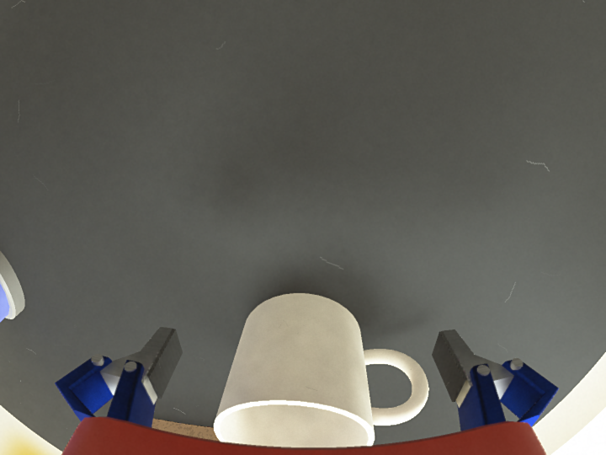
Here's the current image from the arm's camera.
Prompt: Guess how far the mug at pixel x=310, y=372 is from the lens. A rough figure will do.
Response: Approximately 13 centimeters

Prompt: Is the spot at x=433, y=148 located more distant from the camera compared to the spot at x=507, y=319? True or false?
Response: False

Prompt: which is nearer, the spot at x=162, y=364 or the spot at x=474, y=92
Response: The spot at x=162, y=364

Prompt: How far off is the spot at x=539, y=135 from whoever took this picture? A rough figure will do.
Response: Approximately 14 centimeters

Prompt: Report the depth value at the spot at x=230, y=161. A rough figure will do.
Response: Approximately 16 centimeters

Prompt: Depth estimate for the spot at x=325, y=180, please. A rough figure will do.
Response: Approximately 16 centimeters

